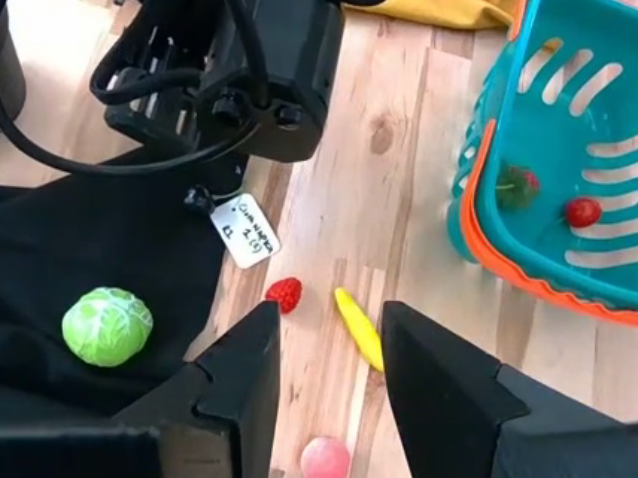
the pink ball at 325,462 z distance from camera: 0.314 m
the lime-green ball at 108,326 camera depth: 0.284 m
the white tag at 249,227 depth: 0.359 m
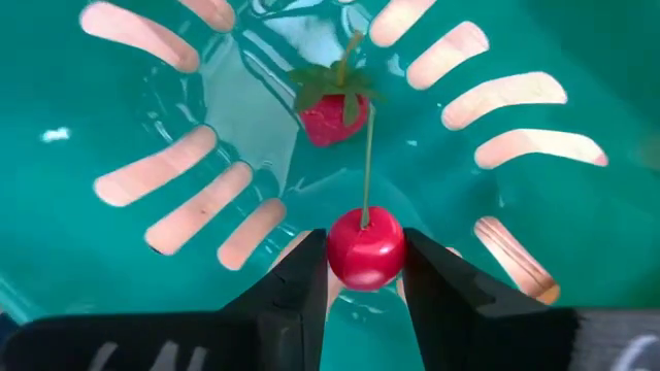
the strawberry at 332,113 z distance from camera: 0.141 m
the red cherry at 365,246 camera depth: 0.092 m
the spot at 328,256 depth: 0.099 m
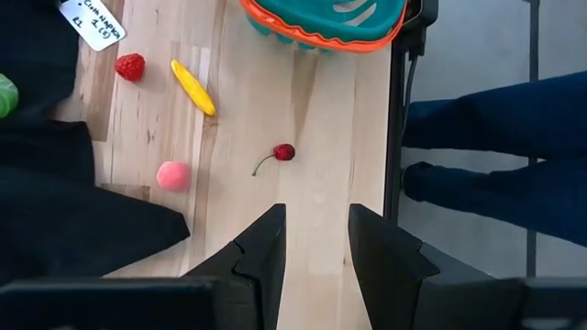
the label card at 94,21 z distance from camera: 0.287 m
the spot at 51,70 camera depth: 0.272 m
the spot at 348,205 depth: 0.367 m
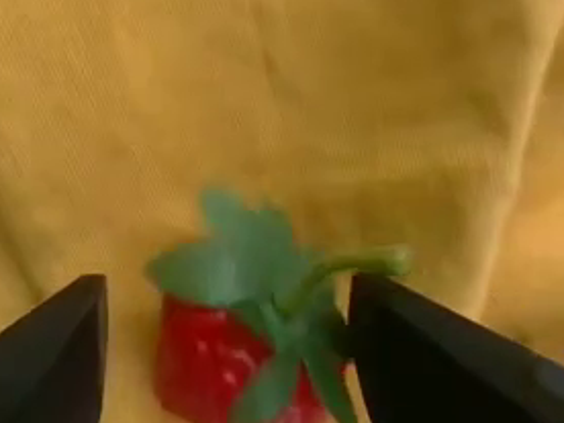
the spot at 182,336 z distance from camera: 0.107 m
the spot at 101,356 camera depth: 0.096 m
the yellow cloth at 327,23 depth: 0.106 m
